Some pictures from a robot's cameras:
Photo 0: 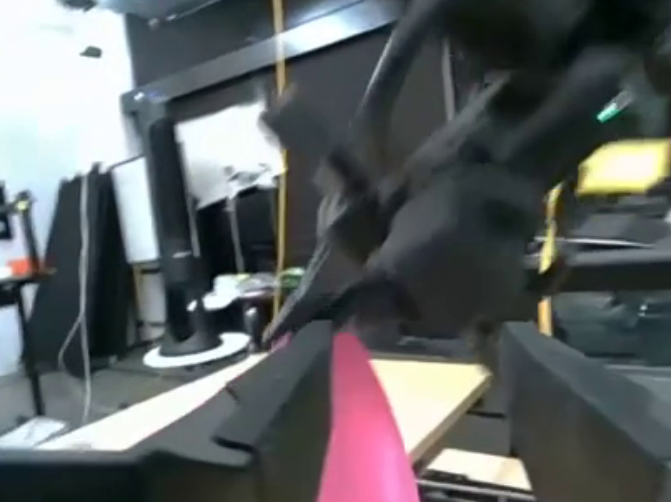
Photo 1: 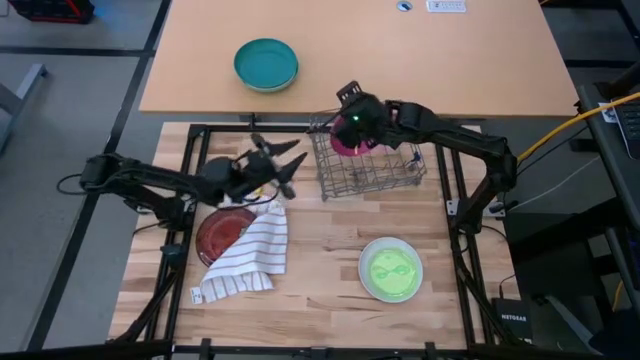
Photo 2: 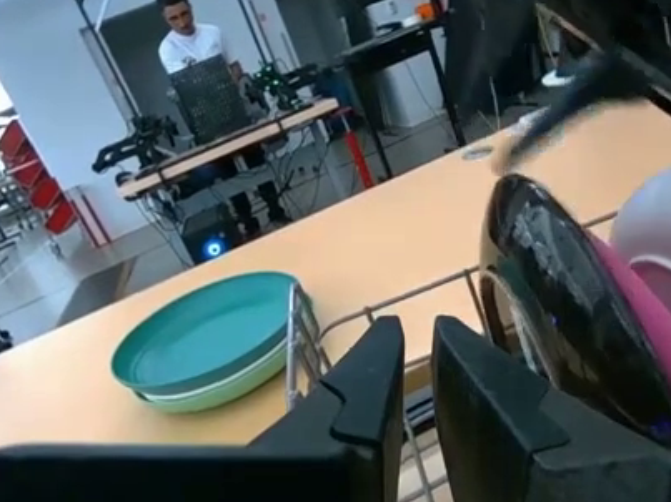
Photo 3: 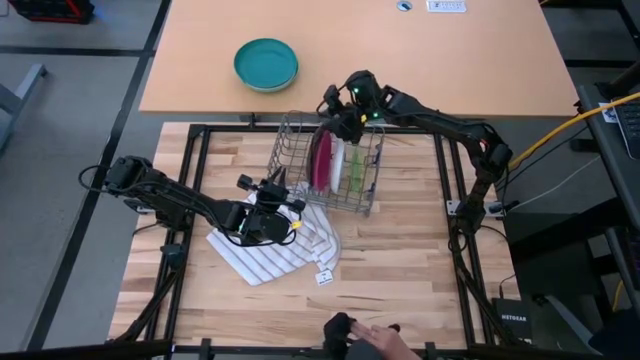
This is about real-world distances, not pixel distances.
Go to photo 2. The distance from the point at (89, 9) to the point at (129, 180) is 146.6 cm.
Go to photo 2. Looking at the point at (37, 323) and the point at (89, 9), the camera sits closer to the point at (89, 9).
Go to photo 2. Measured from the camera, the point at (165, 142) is 331.1 cm away.
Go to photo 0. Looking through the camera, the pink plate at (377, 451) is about 32.8 cm away.
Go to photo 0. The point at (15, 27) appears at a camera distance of 429.2 cm.
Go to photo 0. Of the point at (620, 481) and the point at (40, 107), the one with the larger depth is the point at (40, 107).
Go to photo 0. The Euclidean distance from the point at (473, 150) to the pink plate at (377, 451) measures 19.6 cm.
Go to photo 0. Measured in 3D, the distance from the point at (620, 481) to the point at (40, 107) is 512.4 cm.
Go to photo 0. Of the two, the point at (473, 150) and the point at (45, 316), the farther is the point at (45, 316).
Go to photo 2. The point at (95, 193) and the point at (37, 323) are 164.5 cm apart.
